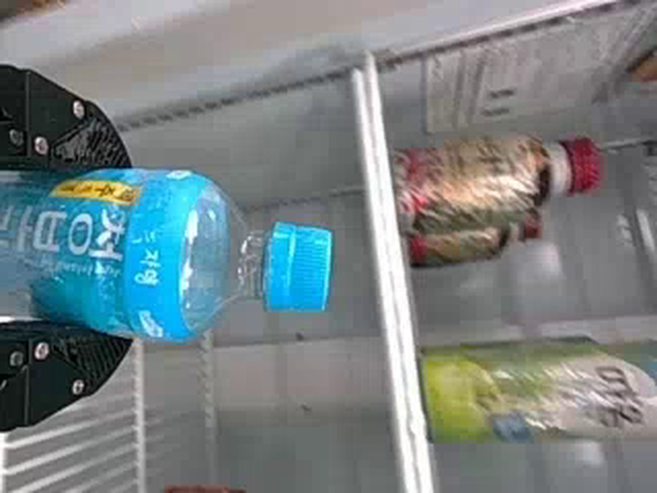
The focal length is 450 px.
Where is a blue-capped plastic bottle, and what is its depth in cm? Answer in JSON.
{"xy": [122, 251], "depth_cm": 14.1}
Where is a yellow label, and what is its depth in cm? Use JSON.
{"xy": [116, 192], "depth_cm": 15.0}
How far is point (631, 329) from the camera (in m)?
0.49
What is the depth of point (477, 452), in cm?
52.1
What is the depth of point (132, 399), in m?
0.47
